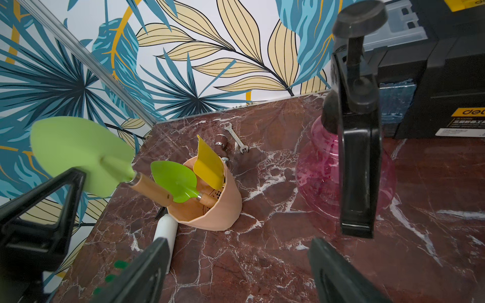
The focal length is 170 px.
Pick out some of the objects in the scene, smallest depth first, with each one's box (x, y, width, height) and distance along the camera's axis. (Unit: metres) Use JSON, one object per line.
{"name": "green plastic part", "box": [31, 116, 103, 81], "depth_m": 0.169}
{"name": "yellow plastic scraper", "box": [193, 135, 31, 55], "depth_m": 0.278}
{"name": "peach plastic pot", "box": [167, 156, 75, 75], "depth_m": 0.325}
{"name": "green plastic part", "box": [151, 161, 48, 42], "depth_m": 0.367}
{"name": "white bottle", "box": [153, 213, 25, 61], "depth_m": 0.401}

